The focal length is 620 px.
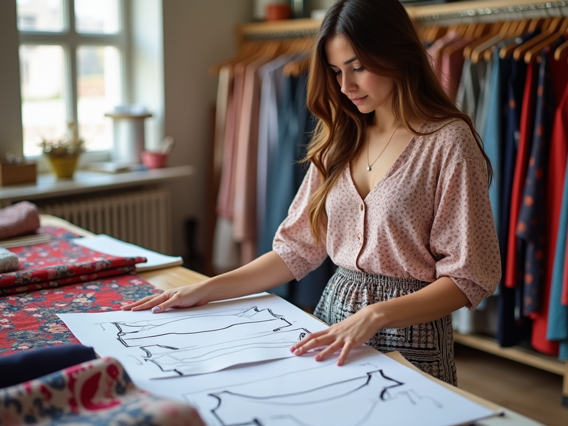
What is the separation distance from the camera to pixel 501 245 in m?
2.35

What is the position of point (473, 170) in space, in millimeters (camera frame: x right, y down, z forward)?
(366, -83, 1201)

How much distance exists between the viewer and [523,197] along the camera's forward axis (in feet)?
7.24

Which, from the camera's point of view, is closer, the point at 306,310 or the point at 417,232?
the point at 417,232

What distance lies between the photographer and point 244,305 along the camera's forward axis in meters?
1.29

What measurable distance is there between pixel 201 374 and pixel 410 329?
0.51m

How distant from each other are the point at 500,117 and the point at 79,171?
1.97m

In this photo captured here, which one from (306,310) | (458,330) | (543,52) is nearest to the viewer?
(543,52)

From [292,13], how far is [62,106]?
127 cm

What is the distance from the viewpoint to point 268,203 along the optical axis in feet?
9.91

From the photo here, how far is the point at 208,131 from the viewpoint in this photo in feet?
11.4

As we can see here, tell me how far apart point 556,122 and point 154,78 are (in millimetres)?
1959

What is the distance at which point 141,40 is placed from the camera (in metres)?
3.22

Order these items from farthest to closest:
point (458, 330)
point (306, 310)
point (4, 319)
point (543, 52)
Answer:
point (306, 310)
point (458, 330)
point (543, 52)
point (4, 319)

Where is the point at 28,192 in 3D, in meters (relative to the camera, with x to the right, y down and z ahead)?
(-1.02, -0.08, 2.48)

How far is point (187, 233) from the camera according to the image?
3429 millimetres

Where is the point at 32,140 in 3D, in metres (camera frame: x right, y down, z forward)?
(-1.19, -0.34, 2.96)

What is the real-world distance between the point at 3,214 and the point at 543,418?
1.95 metres

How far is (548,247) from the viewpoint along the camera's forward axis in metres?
2.20

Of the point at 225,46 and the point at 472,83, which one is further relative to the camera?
the point at 225,46

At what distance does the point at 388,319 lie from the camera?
1.09m

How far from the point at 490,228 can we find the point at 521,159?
1.12 m

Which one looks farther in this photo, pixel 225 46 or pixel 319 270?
pixel 225 46
